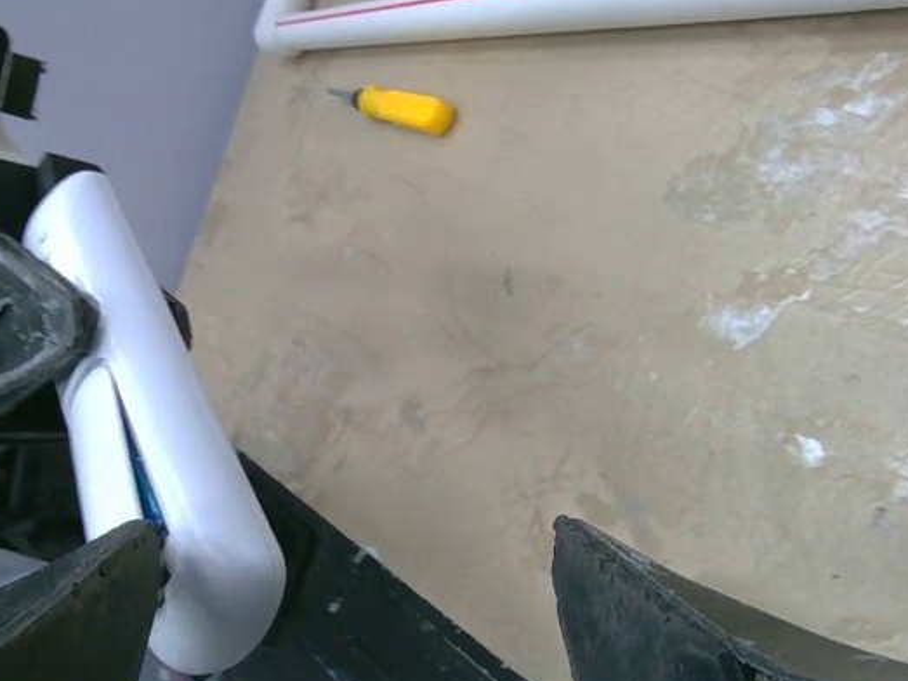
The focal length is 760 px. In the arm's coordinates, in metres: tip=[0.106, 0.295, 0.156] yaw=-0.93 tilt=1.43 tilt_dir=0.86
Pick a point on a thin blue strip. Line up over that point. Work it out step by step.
Thin blue strip: at (139, 475)
Spot straight below the gripper: (743, 624)
Error right in the picture ≈ -0.037 m
Error up in the picture ≈ 0.021 m
Picture right, in the arm's axes = (cos(yaw), sin(yaw)) = (cos(-0.93), sin(-0.93)) = (0.598, -0.802)
Picture up, in the arm's axes = (-sin(yaw), cos(yaw)) = (0.802, 0.598)
Move = error right · picture right + error up · picture up = -0.037 · (0.598, -0.802) + 0.021 · (0.802, 0.598) = (-0.005, 0.042) m
Target = tip + move = (0.106, 0.295) + (-0.005, 0.042) = (0.101, 0.337) m
Distance to move = √((-0.005)² + 0.042²) = 0.042 m
Lined up before the move (within 0.02 m)? 0.042 ≥ 0.02, so no
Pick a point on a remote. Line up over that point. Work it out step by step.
Remote: at (151, 383)
Spot straight below the gripper: (743, 624)
Error right in the picture ≈ -0.032 m
Error up in the picture ≈ 0.041 m
Picture right, in the arm's axes = (cos(yaw), sin(yaw)) = (cos(-0.93), sin(-0.93)) = (0.598, -0.802)
Picture up, in the arm's axes = (-sin(yaw), cos(yaw)) = (0.802, 0.598)
Move = error right · picture right + error up · picture up = -0.032 · (0.598, -0.802) + 0.041 · (0.802, 0.598) = (0.014, 0.050) m
Target = tip + move = (0.106, 0.295) + (0.014, 0.050) = (0.120, 0.345) m
Distance to move = √(0.014² + 0.050²) = 0.052 m
Lined up before the move (within 0.02 m)? 0.052 ≥ 0.02, so no
